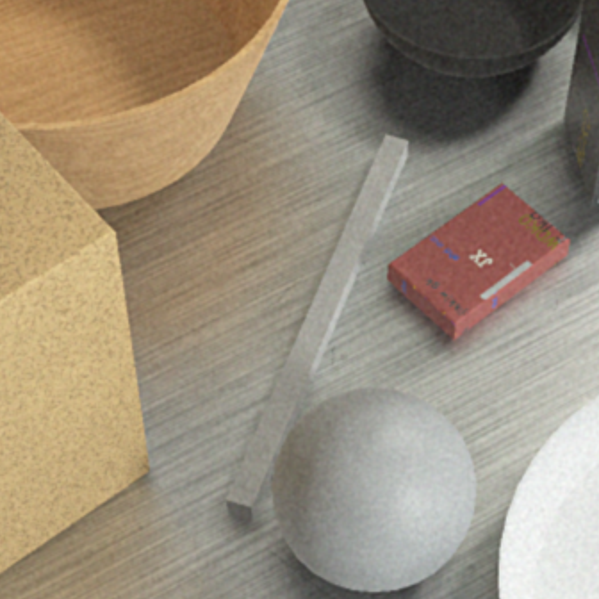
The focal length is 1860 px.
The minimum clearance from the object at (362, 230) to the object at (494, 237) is 11 mm.
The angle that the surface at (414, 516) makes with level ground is 50 deg.
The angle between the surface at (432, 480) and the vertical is 52 deg.
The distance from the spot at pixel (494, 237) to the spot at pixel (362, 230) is 49 mm.
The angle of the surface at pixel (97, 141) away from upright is 18 deg.
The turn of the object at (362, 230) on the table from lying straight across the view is 70 deg.
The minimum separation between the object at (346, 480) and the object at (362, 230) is 14 mm.
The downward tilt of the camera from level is 55 deg.
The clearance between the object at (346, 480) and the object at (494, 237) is 57 mm.
